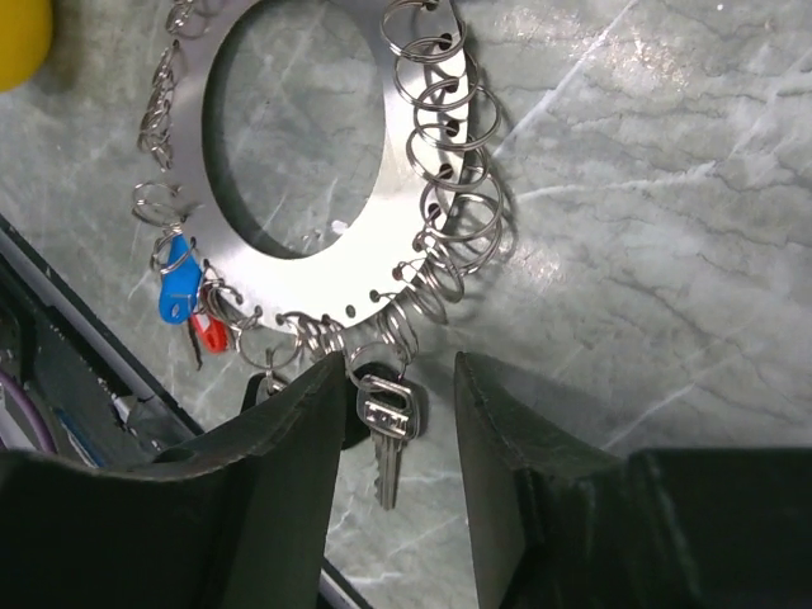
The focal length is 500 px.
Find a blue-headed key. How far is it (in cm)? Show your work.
Position in the image: (182, 282)
Edge pixels: (173, 324), (188, 245)
Apparent size = sqrt((188 - 173)^2 + (324 - 245)^2) = 80 px
Actual size ≈ 3.3 cm
Distance from the camera = focal length * actual size / apparent size = 500 * 3.3 / 80 = 20.6 cm
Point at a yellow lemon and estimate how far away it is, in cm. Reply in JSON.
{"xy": [23, 47], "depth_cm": 23.5}
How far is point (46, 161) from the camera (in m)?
0.290
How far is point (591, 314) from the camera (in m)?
0.128
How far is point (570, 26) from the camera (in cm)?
11.7
